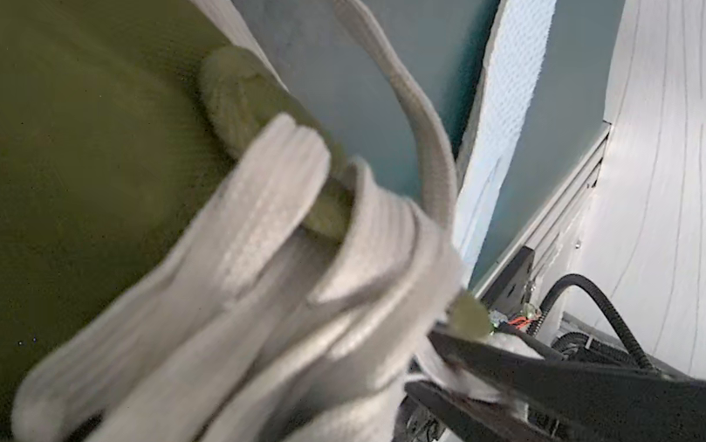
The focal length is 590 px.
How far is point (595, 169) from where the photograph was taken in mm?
648

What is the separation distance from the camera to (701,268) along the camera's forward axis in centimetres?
66.8

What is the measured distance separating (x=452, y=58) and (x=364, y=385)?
0.715 ft

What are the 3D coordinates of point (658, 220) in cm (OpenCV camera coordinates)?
(33.5, -0.5, 66.9)

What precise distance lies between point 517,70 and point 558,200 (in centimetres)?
24.2

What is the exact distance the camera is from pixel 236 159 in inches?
4.09

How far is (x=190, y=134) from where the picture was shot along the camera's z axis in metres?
0.104

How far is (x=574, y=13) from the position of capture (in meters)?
0.407

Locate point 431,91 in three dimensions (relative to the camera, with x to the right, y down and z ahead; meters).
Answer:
(0.037, -0.059, 0.278)

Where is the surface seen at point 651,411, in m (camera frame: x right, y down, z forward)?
(0.080, 0.047, 0.170)

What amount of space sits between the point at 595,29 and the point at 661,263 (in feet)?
1.108

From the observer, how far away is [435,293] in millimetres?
101

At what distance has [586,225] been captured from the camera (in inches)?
28.62

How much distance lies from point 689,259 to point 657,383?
57.5 centimetres

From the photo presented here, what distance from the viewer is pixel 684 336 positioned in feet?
2.386

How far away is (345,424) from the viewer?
8.6cm

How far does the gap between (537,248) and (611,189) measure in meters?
0.183
